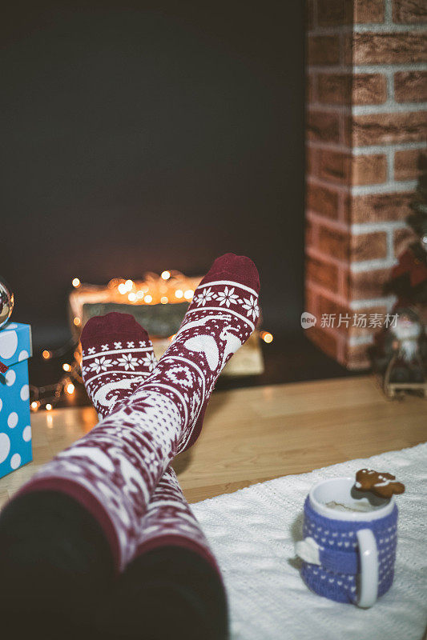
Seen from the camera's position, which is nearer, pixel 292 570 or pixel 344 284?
pixel 292 570

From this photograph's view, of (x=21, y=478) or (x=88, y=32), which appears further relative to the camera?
(x=88, y=32)

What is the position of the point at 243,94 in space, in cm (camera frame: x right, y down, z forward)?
(7, -56, 165)

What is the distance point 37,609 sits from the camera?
0.56 metres

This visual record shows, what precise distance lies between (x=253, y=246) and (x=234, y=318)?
755 millimetres

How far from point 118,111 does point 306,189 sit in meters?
0.52

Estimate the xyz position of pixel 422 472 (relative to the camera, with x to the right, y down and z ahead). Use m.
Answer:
(0.33, 0.24, 1.04)

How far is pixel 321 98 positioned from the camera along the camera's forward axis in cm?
159

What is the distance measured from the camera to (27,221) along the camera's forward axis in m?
1.61

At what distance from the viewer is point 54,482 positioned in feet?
1.80

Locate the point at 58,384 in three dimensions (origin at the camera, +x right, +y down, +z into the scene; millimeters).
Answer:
(-340, 141, 1446)

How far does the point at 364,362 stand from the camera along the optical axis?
5.10 ft

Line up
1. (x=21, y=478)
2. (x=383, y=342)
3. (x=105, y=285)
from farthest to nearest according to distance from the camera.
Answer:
(x=105, y=285), (x=383, y=342), (x=21, y=478)

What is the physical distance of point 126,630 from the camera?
559 mm

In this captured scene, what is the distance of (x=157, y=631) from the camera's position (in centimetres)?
56

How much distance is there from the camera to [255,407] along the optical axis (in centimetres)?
134

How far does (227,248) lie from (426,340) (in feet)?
1.95

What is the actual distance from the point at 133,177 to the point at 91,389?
0.77m

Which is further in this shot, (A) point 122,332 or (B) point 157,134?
(B) point 157,134

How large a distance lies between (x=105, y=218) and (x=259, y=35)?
59 centimetres

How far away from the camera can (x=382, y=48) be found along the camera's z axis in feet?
4.62

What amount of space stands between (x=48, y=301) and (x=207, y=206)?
0.47 meters

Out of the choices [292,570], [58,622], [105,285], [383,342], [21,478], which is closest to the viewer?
[58,622]
